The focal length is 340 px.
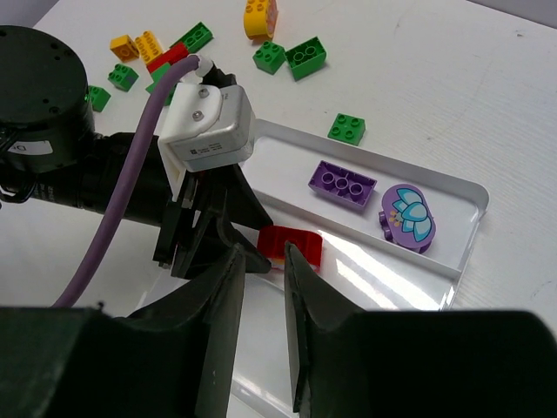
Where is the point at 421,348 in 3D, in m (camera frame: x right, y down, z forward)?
(0.014, 0.013, 0.032)

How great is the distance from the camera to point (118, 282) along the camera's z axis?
0.419 m

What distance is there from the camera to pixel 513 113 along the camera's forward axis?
347 mm

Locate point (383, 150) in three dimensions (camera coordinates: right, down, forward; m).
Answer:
(0.115, -0.070, 0.376)

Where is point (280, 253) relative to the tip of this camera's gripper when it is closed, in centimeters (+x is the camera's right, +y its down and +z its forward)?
(0.8, 2.1, 17.3)

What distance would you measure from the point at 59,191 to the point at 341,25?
1.309ft

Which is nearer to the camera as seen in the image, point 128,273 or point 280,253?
point 280,253

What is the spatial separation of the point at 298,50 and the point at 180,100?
29.6cm

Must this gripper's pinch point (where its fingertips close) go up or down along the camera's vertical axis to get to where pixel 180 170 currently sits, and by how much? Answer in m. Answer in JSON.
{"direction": "up", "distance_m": 0.043}

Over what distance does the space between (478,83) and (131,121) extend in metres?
0.459

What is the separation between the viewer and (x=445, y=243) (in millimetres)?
323

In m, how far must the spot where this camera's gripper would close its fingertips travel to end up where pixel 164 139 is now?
0.087

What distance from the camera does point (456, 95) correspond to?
0.372m

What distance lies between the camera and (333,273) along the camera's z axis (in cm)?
34.4

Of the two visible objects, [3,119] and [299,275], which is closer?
[299,275]

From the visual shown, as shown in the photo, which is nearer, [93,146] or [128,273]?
[93,146]

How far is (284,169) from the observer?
15.81 inches

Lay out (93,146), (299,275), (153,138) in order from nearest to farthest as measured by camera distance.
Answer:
1. (299,275)
2. (93,146)
3. (153,138)

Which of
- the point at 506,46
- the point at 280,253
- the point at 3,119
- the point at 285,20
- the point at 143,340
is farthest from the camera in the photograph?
the point at 285,20

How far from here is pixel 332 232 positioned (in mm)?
358

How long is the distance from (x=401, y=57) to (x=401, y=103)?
65 mm

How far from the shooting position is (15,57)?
16.5 cm

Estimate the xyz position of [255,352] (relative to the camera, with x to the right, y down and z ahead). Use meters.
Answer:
(-0.023, 0.138, 0.340)

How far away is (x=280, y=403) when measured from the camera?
1.041ft

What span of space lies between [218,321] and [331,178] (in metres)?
0.290

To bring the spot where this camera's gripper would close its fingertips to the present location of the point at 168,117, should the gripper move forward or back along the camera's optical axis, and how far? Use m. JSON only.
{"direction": "forward", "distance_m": 0.040}

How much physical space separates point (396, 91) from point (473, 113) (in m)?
0.087
